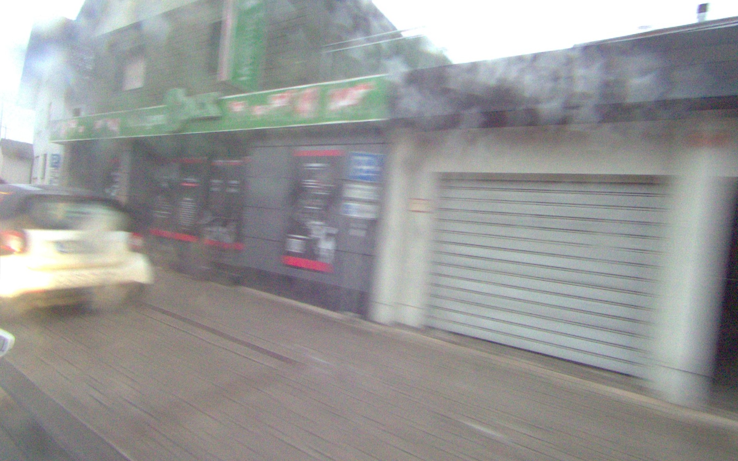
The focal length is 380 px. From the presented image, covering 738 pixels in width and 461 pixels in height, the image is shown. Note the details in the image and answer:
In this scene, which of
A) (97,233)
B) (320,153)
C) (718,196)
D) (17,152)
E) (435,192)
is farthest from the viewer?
(17,152)

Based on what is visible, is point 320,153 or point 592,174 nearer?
point 592,174

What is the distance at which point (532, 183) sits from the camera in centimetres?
535

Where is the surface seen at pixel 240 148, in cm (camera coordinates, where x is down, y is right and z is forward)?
(-200, -294, 858)

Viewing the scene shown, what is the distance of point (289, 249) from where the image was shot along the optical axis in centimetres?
690

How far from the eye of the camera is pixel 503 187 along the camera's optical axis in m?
5.57

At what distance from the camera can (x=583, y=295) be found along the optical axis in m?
4.98

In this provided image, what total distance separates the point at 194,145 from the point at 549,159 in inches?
316

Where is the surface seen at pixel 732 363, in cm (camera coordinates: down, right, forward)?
(195, 601, 630)

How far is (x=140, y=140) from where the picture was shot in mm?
9541

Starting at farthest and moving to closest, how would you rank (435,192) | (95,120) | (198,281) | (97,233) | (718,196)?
(95,120) → (198,281) → (435,192) → (97,233) → (718,196)

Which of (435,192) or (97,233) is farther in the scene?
(435,192)

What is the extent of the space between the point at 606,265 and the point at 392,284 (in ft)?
9.41

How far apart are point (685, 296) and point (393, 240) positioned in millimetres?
3561

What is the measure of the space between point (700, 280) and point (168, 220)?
429 inches

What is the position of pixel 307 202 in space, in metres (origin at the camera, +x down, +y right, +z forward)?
(-0.66, -1.12, 6.72)

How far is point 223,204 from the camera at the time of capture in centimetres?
896

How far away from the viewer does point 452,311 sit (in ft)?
19.4

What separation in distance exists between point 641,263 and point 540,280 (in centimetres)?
117

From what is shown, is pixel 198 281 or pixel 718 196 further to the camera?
pixel 198 281

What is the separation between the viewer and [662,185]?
4602 millimetres

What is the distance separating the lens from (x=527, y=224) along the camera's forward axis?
5364 millimetres

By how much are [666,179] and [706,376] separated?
3.00 meters
